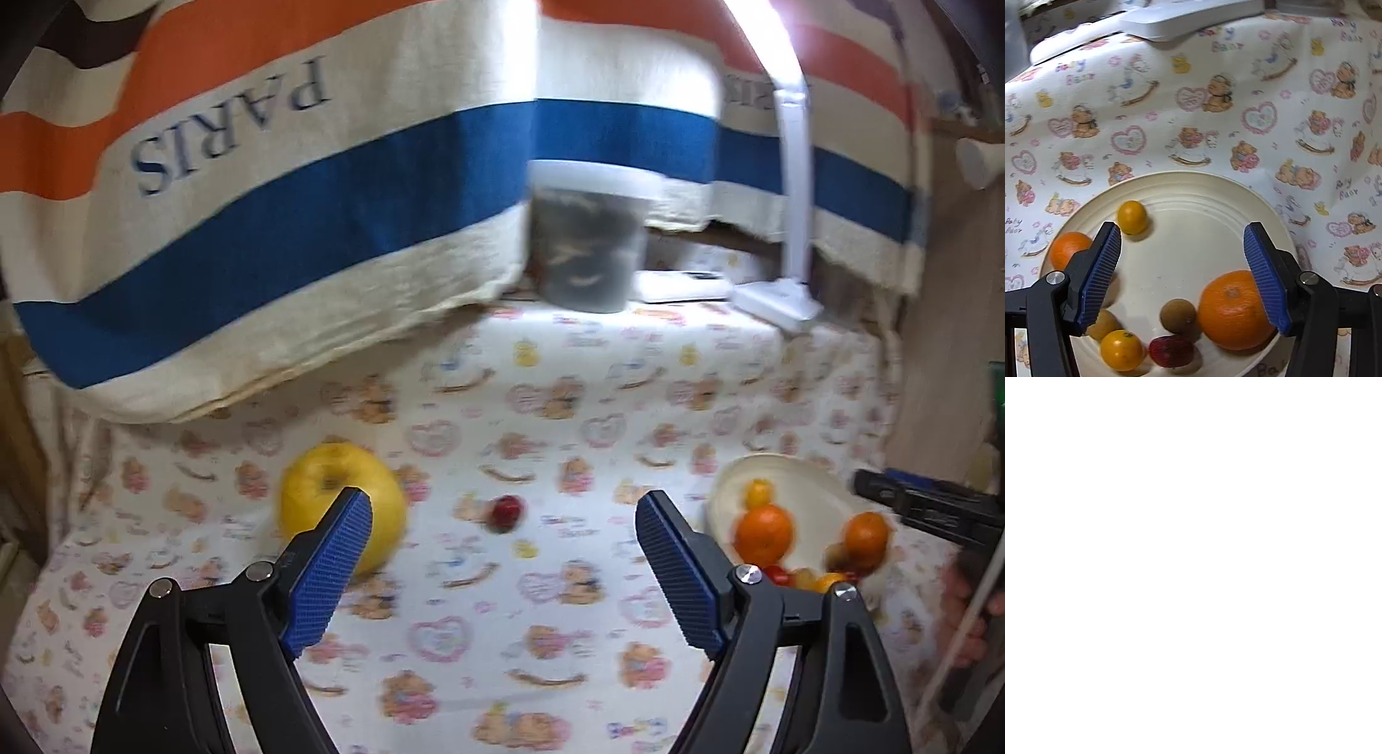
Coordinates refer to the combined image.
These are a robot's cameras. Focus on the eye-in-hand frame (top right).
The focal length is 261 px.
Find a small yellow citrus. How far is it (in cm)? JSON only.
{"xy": [1132, 217], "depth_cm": 21.0}
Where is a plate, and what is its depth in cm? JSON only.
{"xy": [1195, 177], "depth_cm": 23.7}
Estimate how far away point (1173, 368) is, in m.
0.125
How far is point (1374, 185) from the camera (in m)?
0.245
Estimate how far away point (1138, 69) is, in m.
0.212
